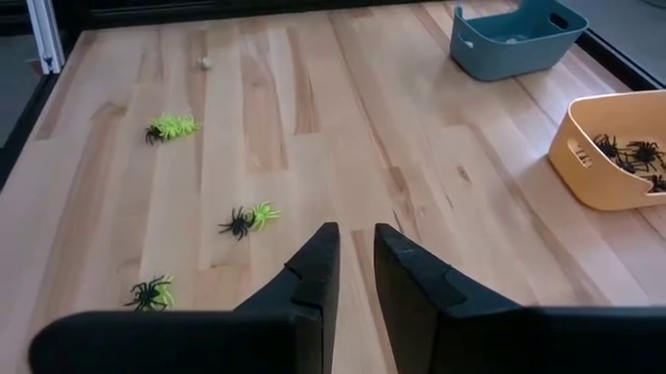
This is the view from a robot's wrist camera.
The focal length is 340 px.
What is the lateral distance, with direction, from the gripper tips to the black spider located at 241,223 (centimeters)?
9.0 to the left
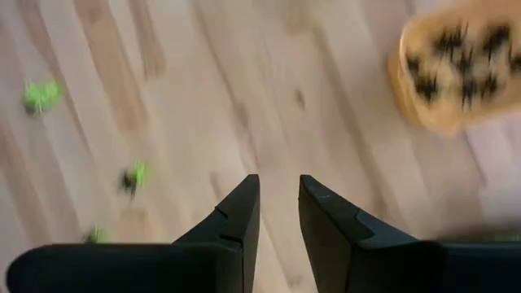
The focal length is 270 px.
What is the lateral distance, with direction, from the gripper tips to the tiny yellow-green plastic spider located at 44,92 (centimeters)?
27.6 to the left
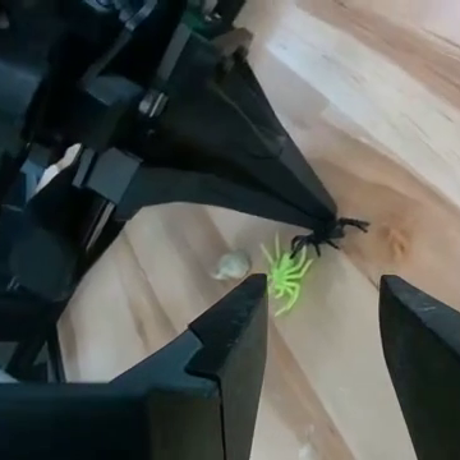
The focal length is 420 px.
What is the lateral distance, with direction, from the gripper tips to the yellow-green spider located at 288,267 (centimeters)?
1.3 to the left
